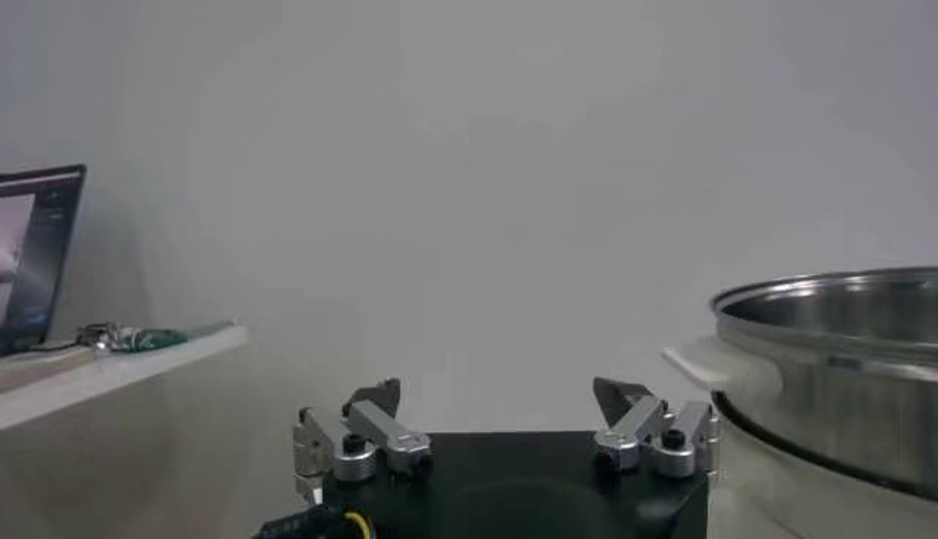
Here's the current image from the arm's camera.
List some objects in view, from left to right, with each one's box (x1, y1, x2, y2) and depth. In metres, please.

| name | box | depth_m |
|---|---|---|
| black laptop | [0, 166, 86, 356] | 0.646 |
| stainless steel pot | [711, 268, 938, 499] | 0.235 |

